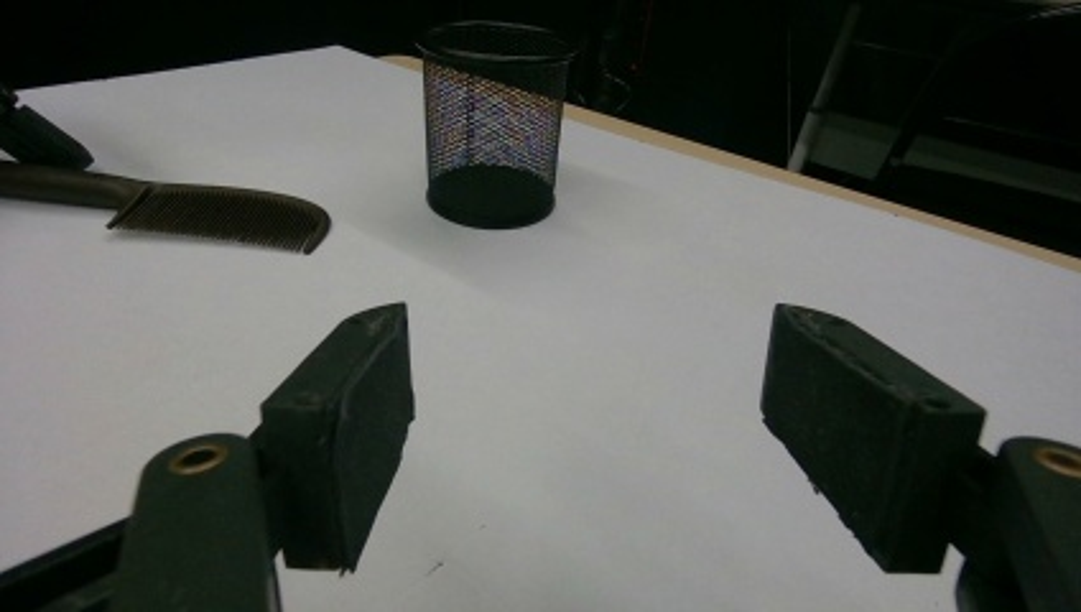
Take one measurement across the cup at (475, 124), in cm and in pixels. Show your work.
Real span ≈ 7.5 cm
Opposite edges: (427, 124), (559, 124)
Span in pixels = 559 - 427 = 132 px
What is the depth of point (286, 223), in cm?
30.9
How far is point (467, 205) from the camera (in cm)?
32.4
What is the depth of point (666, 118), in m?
1.945
